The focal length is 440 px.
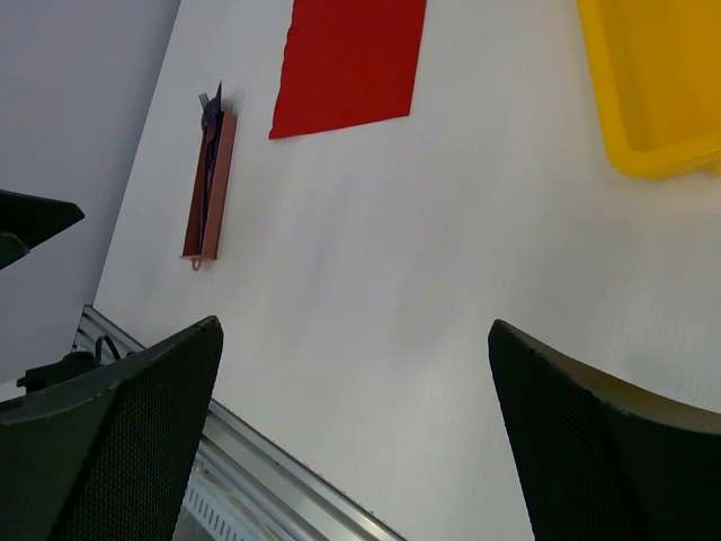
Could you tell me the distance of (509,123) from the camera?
13.74 inches

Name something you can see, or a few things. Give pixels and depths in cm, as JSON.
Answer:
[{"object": "flat red napkin", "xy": [352, 62], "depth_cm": 47.1}, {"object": "narrow brown-red holder", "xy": [222, 169], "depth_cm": 57.4}, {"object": "utensils", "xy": [210, 124], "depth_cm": 59.2}]

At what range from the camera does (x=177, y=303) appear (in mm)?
606

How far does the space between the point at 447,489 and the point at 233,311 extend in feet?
1.032

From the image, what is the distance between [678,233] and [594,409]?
0.245 metres

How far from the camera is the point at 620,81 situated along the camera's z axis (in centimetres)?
26.3

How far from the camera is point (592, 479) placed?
83mm

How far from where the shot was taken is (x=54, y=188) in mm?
718

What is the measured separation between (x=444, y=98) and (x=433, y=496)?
33.2cm

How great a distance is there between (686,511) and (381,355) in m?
0.331

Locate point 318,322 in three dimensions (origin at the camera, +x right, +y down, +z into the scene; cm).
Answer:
(-4.4, 5.3, 44.1)

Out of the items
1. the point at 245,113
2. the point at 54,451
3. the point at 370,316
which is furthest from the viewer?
the point at 245,113

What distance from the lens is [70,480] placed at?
0.236 feet

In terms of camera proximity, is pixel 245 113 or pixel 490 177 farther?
pixel 245 113

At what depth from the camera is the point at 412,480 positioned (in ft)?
1.153

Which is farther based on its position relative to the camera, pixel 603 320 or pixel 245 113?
pixel 245 113

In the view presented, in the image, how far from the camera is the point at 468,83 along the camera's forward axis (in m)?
0.379

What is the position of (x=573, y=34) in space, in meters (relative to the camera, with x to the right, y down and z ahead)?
(0.160, -0.178, 0.329)
